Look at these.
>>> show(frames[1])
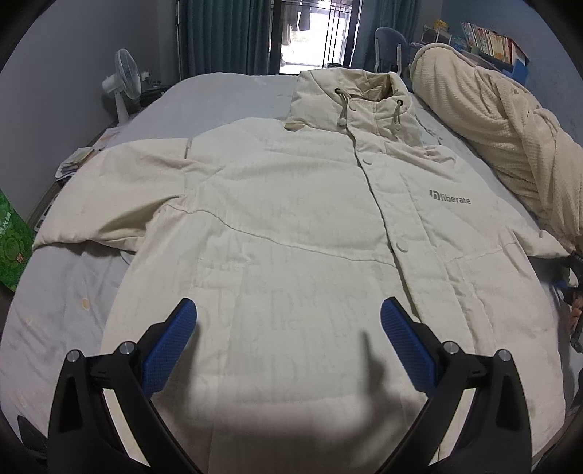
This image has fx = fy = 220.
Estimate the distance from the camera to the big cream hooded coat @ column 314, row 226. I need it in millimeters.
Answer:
The camera sees the big cream hooded coat @ column 314, row 226 at a depth of 207mm.
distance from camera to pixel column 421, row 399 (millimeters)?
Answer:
The camera is separated from pixel column 421, row 399 by 96mm.
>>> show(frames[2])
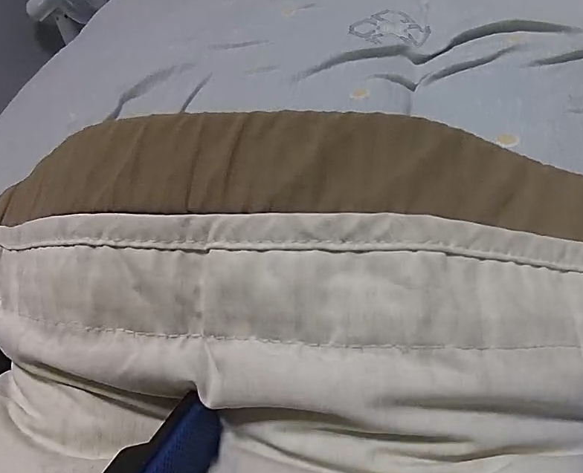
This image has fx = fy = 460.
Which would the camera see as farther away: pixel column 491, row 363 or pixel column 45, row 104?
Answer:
Of pixel column 491, row 363 and pixel column 45, row 104, the one farther from the camera is pixel column 45, row 104.
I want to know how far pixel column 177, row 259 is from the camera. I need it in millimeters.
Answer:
The estimated depth of pixel column 177, row 259 from the camera is 104mm.
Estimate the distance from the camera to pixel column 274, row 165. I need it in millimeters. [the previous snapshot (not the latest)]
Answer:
Relative to the camera, pixel column 274, row 165 sits at a depth of 254mm.
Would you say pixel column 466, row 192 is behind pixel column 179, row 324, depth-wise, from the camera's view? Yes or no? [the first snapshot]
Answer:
Yes
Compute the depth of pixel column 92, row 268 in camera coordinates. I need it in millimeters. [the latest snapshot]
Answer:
Pixel column 92, row 268 sits 108mm from the camera.
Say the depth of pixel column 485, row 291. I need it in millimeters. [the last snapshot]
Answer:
Seen from the camera, pixel column 485, row 291 lies at a depth of 94mm.
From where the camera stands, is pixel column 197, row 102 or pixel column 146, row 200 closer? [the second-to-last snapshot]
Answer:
From the camera's viewpoint, the closer of pixel column 197, row 102 and pixel column 146, row 200 is pixel column 146, row 200.
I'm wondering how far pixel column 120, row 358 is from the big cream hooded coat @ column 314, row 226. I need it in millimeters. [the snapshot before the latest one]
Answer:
Measured in 3D, the distance from the big cream hooded coat @ column 314, row 226 to pixel column 120, row 358 is 182mm.
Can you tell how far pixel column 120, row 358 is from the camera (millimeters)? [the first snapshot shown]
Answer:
Along the camera's viewing axis, pixel column 120, row 358 is 54mm out.
